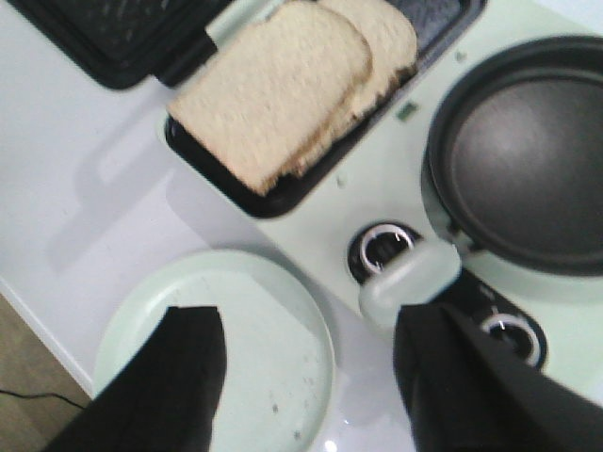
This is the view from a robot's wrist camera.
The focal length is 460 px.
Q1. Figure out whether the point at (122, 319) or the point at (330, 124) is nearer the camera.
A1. the point at (330, 124)

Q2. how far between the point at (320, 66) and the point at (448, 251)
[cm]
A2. about 15.7 centimeters

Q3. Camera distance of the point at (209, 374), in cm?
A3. about 9.4 centimeters

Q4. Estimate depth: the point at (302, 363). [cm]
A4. about 34.1 centimeters

